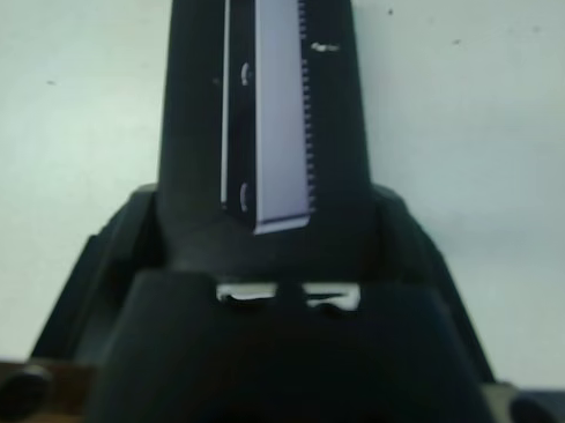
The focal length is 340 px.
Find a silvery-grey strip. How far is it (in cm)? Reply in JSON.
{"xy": [277, 111], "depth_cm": 9.9}
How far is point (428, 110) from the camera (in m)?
0.148
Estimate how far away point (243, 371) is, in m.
0.046
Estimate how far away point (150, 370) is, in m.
0.045
